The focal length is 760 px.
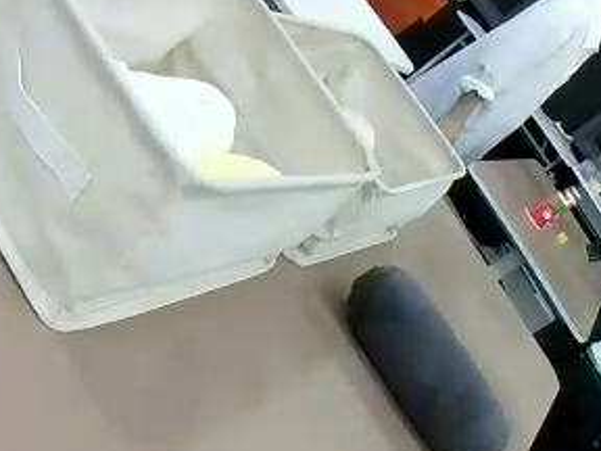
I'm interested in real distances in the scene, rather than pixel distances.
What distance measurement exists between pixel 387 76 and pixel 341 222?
0.307m

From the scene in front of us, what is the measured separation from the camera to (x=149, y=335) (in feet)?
1.632

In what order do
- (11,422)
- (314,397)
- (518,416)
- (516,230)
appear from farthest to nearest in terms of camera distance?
(516,230) > (518,416) > (314,397) > (11,422)

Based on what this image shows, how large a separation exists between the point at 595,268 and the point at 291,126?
221.7cm

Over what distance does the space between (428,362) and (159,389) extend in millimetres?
285

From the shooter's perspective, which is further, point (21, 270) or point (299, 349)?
point (299, 349)

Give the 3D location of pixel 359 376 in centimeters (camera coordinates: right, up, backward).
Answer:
(5.4, -13.6, -67.2)

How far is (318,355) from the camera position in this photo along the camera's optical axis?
0.641 metres

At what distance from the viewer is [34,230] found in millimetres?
430

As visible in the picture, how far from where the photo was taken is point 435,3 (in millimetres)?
3194

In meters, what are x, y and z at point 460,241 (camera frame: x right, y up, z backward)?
(0.246, -0.022, -1.152)

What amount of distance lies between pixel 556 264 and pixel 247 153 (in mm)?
1641

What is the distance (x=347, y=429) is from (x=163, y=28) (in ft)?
1.216

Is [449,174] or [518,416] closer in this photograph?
[449,174]

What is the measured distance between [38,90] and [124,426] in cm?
20.3

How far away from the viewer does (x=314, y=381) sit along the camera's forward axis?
2.013 feet

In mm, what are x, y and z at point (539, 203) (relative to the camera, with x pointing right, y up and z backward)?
(731, 78, -2250)

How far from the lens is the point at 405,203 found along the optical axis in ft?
2.540

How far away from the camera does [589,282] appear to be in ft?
7.796

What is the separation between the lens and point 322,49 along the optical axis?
34.29 inches

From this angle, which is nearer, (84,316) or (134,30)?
(84,316)

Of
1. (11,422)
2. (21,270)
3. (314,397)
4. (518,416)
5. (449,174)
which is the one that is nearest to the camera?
(11,422)

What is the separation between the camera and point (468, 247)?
45.65 inches
